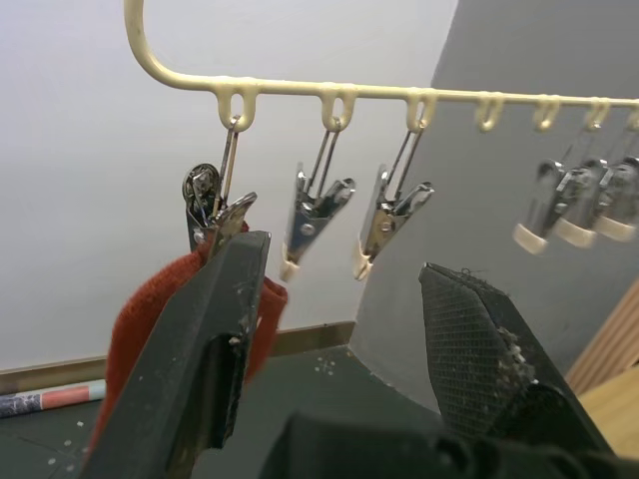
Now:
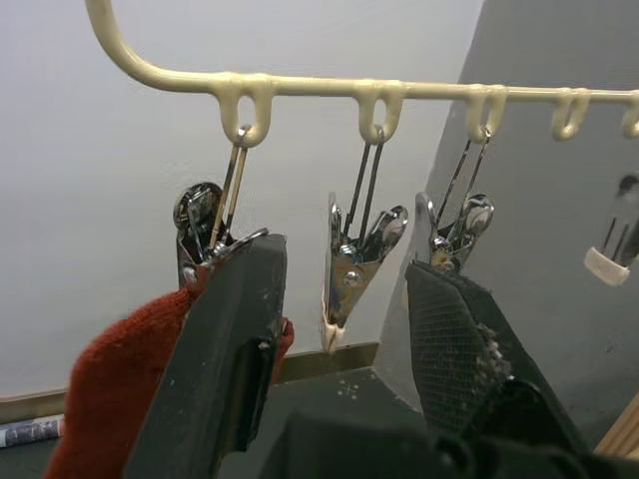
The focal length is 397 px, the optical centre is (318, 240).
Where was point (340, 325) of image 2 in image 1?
moved
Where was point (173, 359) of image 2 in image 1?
on the gripper
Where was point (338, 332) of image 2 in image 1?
moved
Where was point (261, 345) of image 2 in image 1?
on the gripper
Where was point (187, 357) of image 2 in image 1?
on the gripper
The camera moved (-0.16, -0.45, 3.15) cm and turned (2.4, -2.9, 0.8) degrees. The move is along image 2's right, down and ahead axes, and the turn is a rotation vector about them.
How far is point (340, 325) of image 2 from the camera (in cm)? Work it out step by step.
Match in image 1: it moved, so can't triangulate
Estimated depth ≈ 14.0 cm
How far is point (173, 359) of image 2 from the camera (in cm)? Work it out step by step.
Match in image 1: it moves with the camera, so can't triangulate
Estimated depth ≈ 6.1 cm
